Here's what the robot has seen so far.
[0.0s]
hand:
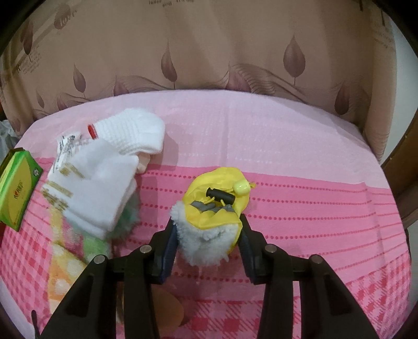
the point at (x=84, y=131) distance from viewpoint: 9.3 in
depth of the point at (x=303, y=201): 6.2 in
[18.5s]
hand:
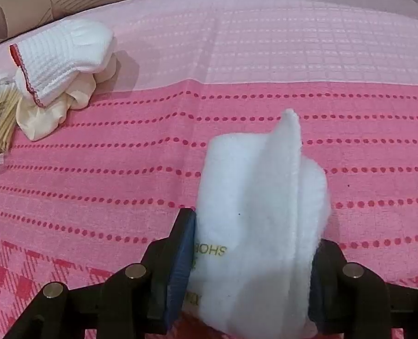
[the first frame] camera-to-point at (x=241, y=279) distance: 4.4 in
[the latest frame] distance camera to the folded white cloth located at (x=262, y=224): 3.6 in
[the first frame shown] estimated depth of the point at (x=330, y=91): 9.8 in
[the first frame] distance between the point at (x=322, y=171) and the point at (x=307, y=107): 7.5 in
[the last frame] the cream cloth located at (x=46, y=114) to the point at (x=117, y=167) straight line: 3.4 in
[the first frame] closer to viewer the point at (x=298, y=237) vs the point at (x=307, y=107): the point at (x=298, y=237)
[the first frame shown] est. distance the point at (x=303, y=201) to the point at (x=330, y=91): 11.7 in
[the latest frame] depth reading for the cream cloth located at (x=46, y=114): 7.5 in
